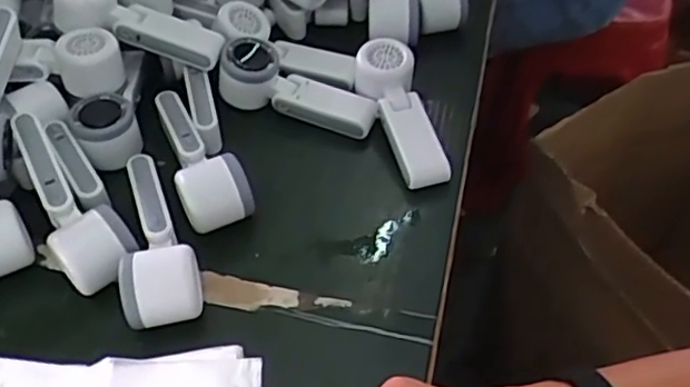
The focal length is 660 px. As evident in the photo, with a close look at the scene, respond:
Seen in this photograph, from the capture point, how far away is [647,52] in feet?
4.053

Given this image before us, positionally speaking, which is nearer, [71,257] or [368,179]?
[71,257]

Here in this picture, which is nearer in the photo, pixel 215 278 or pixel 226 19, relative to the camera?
pixel 215 278

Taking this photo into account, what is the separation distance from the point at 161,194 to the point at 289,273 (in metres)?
0.129

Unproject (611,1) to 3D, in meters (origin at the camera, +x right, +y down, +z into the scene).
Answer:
(0.460, -0.332, 1.137)

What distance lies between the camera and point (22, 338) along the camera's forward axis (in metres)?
0.526

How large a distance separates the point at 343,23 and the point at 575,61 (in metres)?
0.627

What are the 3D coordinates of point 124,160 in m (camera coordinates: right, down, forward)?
(-0.208, -0.031, 0.621)

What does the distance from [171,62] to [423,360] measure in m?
0.387

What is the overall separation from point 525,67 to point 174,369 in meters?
0.936

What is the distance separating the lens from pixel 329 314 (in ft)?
1.743

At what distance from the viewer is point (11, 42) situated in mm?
611

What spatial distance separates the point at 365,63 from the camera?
25.97 inches

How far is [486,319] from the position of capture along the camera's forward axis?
949mm

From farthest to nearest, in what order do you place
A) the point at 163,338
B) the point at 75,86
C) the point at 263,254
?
the point at 75,86, the point at 263,254, the point at 163,338

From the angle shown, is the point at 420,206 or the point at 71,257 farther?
the point at 420,206

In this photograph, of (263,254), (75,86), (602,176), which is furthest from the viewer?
(602,176)

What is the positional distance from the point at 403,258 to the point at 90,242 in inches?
10.03

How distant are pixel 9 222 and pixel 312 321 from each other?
260 millimetres

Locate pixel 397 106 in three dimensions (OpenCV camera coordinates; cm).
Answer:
(5.2, -8.6, 64.4)

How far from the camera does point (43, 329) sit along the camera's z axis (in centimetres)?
53.2

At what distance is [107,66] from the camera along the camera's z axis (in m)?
0.627

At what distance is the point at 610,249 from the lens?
72.7cm
